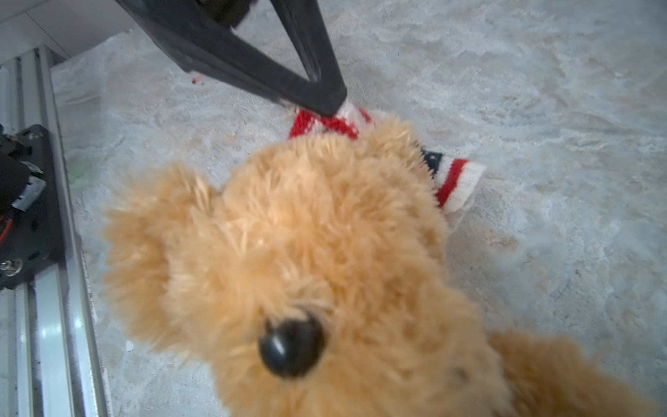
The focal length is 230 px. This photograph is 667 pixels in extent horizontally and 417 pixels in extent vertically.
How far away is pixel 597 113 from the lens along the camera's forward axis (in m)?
0.220

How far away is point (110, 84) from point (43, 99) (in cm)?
10.2

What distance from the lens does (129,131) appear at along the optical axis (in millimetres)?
290

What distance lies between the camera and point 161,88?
315 millimetres

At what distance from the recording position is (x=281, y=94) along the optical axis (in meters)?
0.101

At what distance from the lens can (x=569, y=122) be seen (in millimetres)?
220

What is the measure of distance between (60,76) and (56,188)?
0.217 meters

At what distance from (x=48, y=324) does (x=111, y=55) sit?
1.225ft

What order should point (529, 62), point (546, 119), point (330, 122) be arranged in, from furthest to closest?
1. point (529, 62)
2. point (546, 119)
3. point (330, 122)

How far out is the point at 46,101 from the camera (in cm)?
33.5

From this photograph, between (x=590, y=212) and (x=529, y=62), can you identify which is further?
(x=529, y=62)

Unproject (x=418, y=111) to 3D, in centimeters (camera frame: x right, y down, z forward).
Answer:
(10.3, -11.1, 24.6)

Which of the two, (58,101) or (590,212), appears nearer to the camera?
(590,212)

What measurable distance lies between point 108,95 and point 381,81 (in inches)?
14.46

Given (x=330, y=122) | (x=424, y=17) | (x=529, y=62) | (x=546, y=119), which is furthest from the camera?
(x=424, y=17)

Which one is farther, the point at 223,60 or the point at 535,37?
the point at 535,37

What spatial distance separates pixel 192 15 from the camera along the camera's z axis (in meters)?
0.081

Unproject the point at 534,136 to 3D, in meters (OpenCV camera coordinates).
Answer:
(0.200, -0.078, 0.219)

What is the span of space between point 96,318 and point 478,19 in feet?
1.674

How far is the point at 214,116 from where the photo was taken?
0.924 ft

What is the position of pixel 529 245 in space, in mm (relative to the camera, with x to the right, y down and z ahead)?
(164, 15, 183)

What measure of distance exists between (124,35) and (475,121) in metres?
0.530

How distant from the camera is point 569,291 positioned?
168 mm
